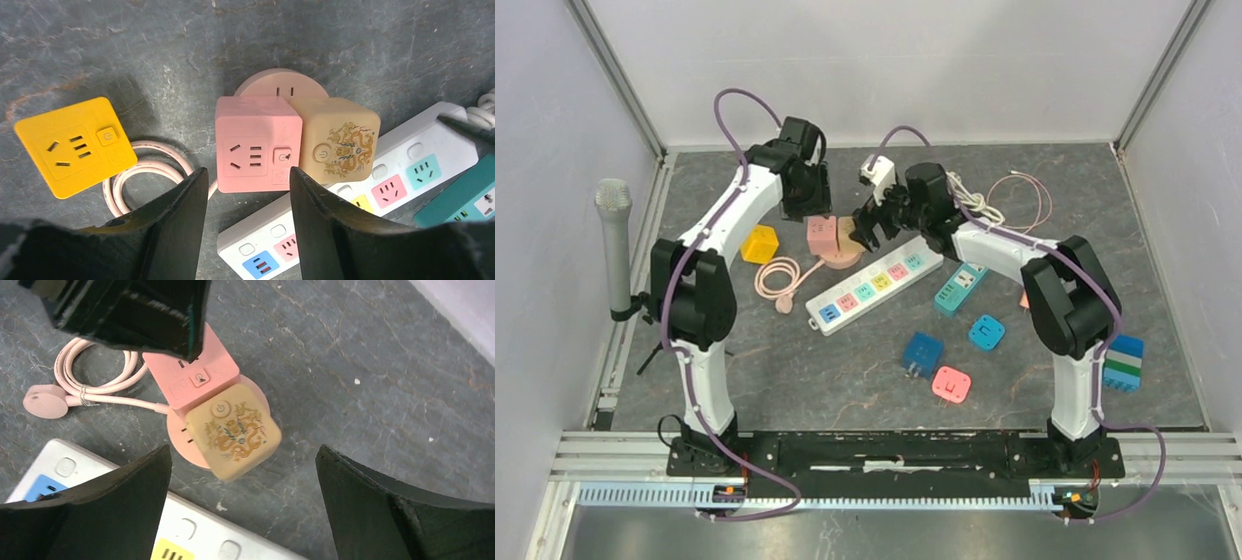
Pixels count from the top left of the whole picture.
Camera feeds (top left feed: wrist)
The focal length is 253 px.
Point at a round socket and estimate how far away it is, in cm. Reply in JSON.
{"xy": [280, 87], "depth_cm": 22.0}
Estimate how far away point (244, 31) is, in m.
0.227
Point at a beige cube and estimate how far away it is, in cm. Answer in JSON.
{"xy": [338, 140], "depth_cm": 18.0}
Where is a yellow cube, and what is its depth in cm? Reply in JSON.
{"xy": [73, 146], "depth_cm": 17.8}
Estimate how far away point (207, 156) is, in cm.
26.7
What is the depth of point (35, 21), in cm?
20.6
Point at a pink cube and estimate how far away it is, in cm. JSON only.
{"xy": [257, 143], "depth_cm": 17.3}
